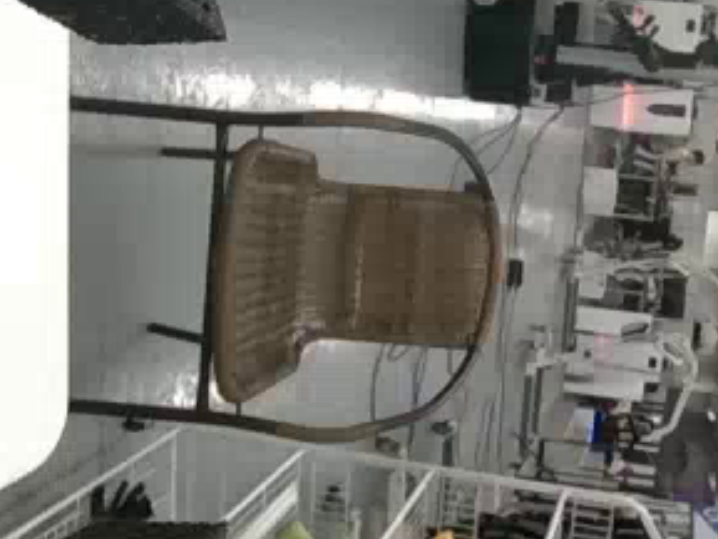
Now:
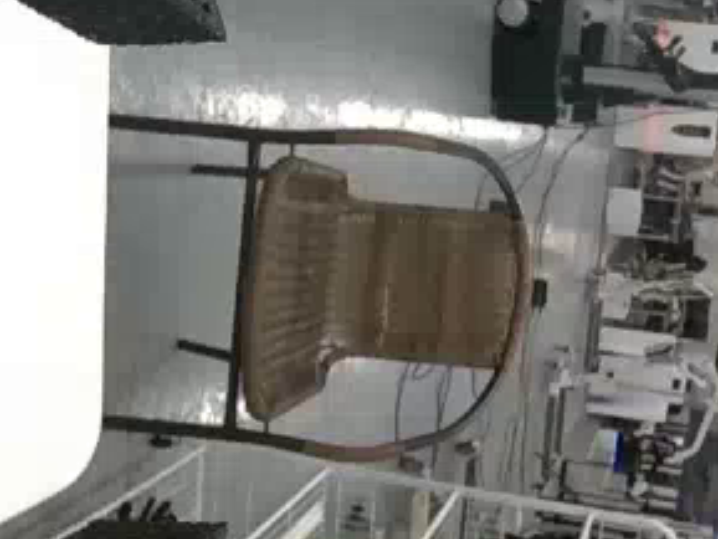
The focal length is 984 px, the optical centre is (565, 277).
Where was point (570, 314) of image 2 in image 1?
[546, 294]
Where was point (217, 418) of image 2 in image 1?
[190, 400]
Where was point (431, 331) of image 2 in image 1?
[404, 312]
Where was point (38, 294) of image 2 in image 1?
[1, 279]
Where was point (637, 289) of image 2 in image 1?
[613, 268]
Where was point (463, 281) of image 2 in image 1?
[435, 263]
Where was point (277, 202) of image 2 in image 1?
[245, 184]
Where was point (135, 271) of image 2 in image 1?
[105, 255]
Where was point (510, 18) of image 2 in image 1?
out of view
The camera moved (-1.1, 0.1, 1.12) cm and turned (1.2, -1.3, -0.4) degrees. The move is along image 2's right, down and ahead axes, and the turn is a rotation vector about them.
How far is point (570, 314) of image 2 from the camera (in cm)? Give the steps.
In image 1: (546, 294)
Lens distortion: small
Without the rotation = (546, 294) rotated by (-1.2, 1.3, 0.4) degrees = (568, 315)
Parallax in x = 568 - 570 = -2 px, too small to triangulate
Depth by eye: about 806.5 cm
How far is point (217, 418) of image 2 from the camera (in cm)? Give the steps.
In image 1: (190, 400)
Lens distortion: small
Without the rotation = (190, 400) rotated by (-1.2, 1.3, 0.4) degrees = (213, 417)
Parallax in x = 213 - 217 = -4 px, too small to triangulate
Depth by eye: about 229.4 cm
